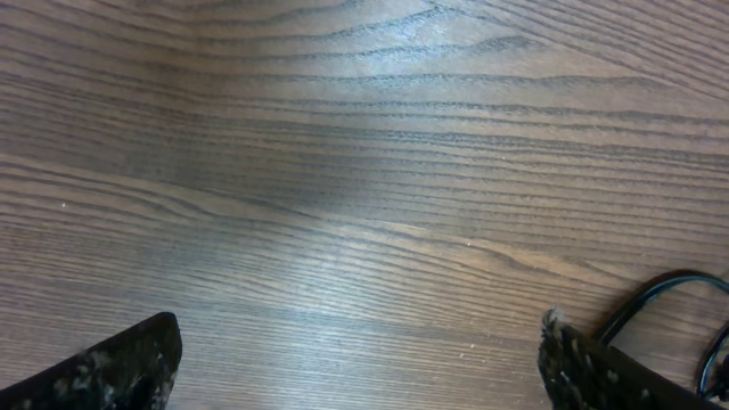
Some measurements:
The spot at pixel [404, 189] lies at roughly 9 inches from the camera.
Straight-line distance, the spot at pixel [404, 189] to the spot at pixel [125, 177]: 6 inches.
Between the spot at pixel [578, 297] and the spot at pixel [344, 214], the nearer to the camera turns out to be the spot at pixel [344, 214].
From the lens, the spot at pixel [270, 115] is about 8 inches away.
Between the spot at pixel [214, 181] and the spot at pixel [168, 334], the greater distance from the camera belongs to the spot at pixel [214, 181].
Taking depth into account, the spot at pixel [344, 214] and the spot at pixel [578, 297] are 7 inches apart.
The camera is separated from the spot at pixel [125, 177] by 8 inches.
